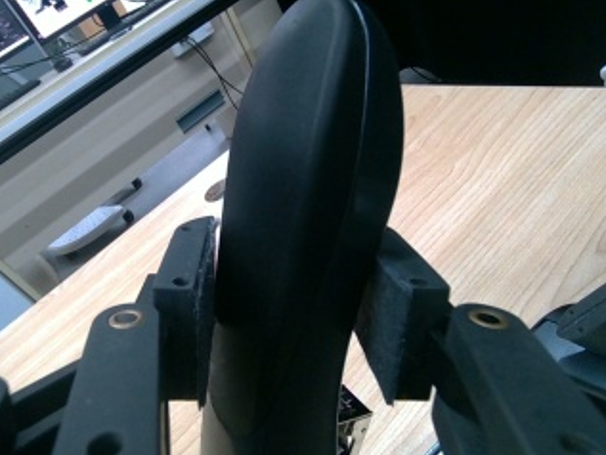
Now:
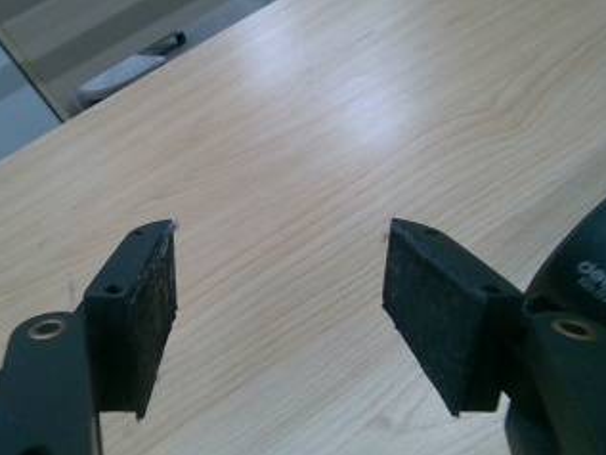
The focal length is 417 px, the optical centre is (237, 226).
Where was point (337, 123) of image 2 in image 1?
hidden
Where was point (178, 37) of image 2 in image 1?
[134, 183]
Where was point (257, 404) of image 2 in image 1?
out of view
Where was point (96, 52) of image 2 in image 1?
[49, 222]
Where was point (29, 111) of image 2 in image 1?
out of view
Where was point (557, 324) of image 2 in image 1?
on the gripper
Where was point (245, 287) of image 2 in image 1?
out of view
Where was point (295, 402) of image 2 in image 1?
out of view
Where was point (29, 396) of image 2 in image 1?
on the gripper
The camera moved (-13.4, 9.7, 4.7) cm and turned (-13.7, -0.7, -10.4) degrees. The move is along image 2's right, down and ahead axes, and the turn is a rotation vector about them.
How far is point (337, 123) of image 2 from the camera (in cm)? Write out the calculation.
Same point in image 1: hidden, so can't triangulate
Depth by eye ~ 31.8 cm
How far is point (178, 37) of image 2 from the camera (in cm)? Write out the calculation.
Same point in image 1: (134, 183)
Lens distortion: small
With the camera's turn undone = (134, 183) rotated by (13.7, 0.7, 10.4) degrees = (153, 59)
Disparity in x = 153 - 178 = -25 px
Pixels from centre = 153 - 237 = -84 px
Depth = (focal length * move right - pixels from centre * move ahead) / disparity = (417 * (-13.4) - (-84) * 4.7) / (-25) = (-5587.8 - (-394.8)) / (-25) = -5193 / (-25) = 207.7 cm
